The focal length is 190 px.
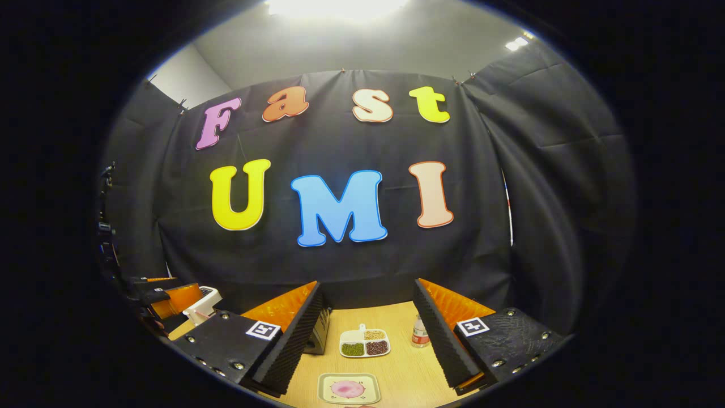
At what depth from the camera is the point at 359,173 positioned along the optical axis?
66.1cm

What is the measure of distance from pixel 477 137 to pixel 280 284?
119.3cm

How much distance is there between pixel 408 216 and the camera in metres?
0.679

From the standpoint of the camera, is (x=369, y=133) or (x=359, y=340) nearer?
(x=359, y=340)

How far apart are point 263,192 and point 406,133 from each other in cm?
64.4

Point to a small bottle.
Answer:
[419, 333]

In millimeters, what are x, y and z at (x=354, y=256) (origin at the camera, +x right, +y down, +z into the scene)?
(-33, 205, 660)

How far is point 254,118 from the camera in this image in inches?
24.73

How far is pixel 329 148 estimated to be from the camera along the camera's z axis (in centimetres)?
65.9

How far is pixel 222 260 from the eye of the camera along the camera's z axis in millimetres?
595

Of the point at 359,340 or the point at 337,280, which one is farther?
the point at 337,280

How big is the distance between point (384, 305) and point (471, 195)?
662 millimetres

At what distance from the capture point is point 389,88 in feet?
2.327

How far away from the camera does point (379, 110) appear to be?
69.6 centimetres

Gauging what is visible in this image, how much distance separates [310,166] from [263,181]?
205 millimetres

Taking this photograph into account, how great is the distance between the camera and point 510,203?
2.209ft

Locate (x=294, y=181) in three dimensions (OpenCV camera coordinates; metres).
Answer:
(-0.253, -0.112, 0.637)

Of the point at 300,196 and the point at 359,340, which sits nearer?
the point at 359,340

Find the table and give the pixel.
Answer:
[396, 362]

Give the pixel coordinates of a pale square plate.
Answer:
(347, 389)
